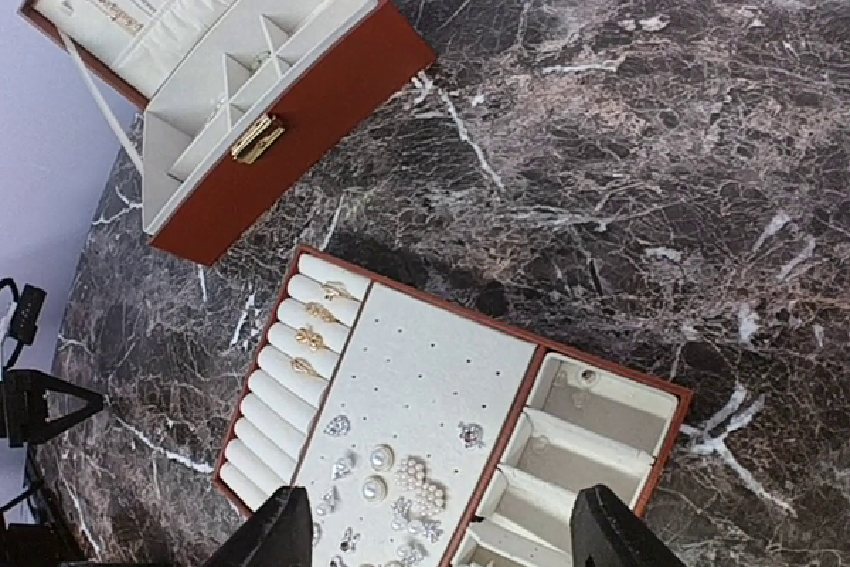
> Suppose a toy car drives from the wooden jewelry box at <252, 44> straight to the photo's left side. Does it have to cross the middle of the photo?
no
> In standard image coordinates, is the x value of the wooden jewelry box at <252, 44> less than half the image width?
yes
